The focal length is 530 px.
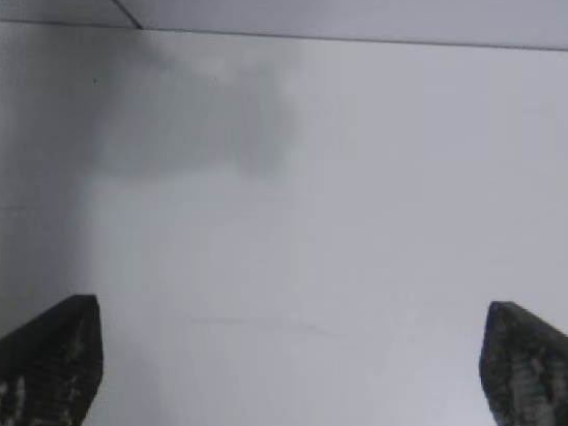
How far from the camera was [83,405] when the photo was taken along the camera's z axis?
11.4 cm

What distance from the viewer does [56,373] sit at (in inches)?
3.98

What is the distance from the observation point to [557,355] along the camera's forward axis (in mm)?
94

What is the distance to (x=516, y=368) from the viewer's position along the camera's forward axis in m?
0.107

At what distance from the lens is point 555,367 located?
3.70 inches

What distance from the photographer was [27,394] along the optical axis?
9.2cm

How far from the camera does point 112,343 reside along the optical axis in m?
0.276

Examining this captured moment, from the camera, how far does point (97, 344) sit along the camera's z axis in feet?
0.393

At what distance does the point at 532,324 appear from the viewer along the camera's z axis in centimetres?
10.6
